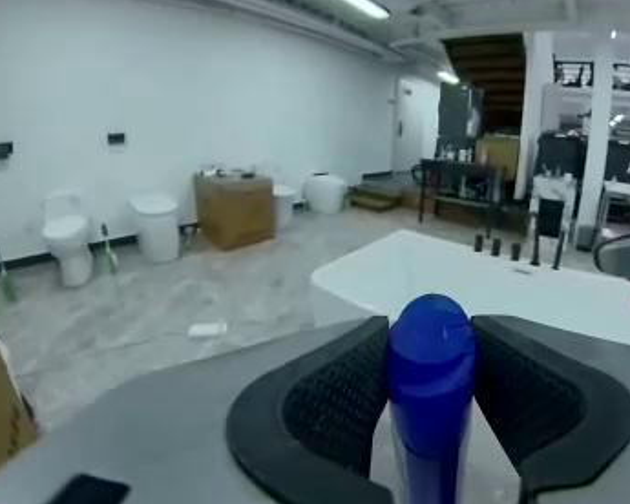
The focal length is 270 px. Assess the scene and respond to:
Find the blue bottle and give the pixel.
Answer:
[430, 431]

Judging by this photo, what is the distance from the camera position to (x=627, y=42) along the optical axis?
2.902m

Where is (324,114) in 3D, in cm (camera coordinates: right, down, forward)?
(3.8, -204.2, 391.8)

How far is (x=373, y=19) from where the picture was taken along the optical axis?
302.8cm

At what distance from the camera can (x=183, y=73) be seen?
269.9 centimetres

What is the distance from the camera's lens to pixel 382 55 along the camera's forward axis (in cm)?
375.3

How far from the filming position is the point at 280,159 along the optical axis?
3775 mm

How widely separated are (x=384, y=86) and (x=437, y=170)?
2.467 meters

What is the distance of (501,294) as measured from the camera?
1143 millimetres

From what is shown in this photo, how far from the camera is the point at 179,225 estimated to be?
3310mm

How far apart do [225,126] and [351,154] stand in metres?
2.136

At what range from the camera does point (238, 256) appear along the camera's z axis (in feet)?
9.074

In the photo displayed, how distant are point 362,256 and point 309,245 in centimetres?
162.9

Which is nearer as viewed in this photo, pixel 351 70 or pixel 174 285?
pixel 174 285

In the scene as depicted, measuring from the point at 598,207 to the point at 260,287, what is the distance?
3500 mm

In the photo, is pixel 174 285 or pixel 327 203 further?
pixel 327 203

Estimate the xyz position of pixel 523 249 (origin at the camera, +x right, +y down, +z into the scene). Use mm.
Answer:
(2134, 72, 2380)

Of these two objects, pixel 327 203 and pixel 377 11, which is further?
pixel 327 203
